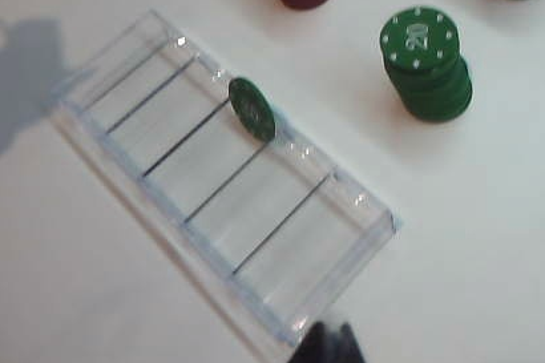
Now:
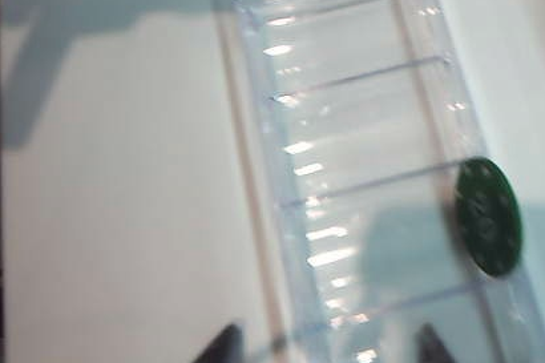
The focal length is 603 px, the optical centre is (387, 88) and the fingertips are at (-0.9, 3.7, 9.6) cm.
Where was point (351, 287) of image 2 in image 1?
[196, 194]
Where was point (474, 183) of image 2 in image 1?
[237, 98]
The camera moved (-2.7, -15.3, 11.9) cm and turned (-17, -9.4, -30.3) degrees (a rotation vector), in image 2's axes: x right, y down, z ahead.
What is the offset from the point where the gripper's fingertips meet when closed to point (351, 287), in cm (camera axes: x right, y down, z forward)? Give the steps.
Same point in image 1: (196, 194)
Lens distortion: small
Without the rotation = (196, 194) rotated by (17, 9.4, 30.3) degrees = (315, -62)
Parallax in y = -62 - 287 = -349 px
Pixels from centre = -62 - 88 = -150 px
Depth = (focal length × move down - pixels from centre × move ahead) / parallax = (603 × (-15.3) - (-150) × 11.9) / (-349) = (-9225.9 - (-1785)) / (-349) = -7440.9 / (-349) = 21.3 cm
Right of the camera = (x - centre x) × depth / focal length = (351 - 387) × 21.3 / 603 = -1.3 cm
Down from the camera = (y - centre y) × depth / focal length = (287 - 88) × 21.3 / 603 = 7.0 cm
Offset = (right, down, depth) - fingertips = (-1.3, 7.0, 21.3) - (-0.9, 3.7, 9.6) = (-0.4, 3.3, 11.7) cm
If I closed now, would that point be between the fingertips? no
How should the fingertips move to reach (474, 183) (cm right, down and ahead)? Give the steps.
Same point in image 1: (237, 98)
Lens distortion: small
Without the rotation = (237, 98) rotated by (17, 9.4, 30.3) degrees = (393, -130)
Parallax in y = -130 - 183 = -313 px
Pixels from centre = -130 - 88 = -218 px
Depth = (focal length × move down - pixels from centre × move ahead) / parallax = (603 × (-15.3) - (-218) × 11.9) / (-313) = (-9225.9 - (-2594.2)) / (-313) = -6631.7 / (-313) = 21.2 cm
Right of the camera = (x - centre x) × depth / focal length = (474 - 387) × 21.2 / 603 = 3.1 cm
Down from the camera = (y - centre y) × depth / focal length = (183 - 88) × 21.2 / 603 = 3.3 cm
Offset = (right, down, depth) - fingertips = (3.1, 3.3, 21.2) - (-0.9, 3.7, 9.6) = (4.0, -0.4, 11.6) cm
If I closed now, would that point be between the fingertips? no
